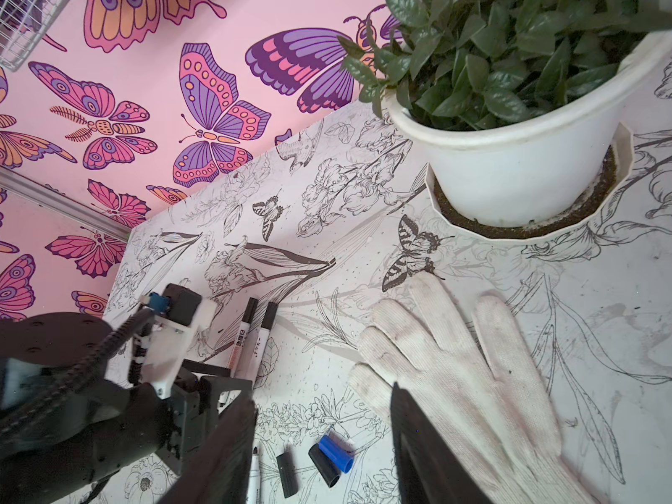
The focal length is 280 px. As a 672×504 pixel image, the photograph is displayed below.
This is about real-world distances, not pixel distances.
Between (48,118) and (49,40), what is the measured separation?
0.17 m

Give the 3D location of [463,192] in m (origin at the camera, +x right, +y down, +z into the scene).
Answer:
(0.112, -0.049, 0.258)

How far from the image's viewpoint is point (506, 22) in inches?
6.18

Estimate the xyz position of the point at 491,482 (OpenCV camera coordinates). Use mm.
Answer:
(113, 158, 218)

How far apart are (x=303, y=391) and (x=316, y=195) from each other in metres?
0.26

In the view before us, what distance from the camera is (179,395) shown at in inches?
9.50

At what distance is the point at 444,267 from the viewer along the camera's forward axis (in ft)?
0.98

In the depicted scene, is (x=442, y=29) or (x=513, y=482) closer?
(x=442, y=29)

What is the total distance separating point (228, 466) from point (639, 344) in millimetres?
278

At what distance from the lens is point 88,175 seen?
627 millimetres

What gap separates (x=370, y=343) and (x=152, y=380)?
0.21 m

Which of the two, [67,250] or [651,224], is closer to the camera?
[651,224]

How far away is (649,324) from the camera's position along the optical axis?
0.699ft

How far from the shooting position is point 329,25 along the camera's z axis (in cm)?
40.3

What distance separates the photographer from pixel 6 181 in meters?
0.60

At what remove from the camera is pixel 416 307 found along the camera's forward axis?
0.978ft

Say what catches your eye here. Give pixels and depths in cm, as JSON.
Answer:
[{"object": "glove", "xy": [461, 379], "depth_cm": 25.0}, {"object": "plant pot", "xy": [522, 174], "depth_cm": 20.7}]

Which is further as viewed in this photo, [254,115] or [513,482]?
[254,115]
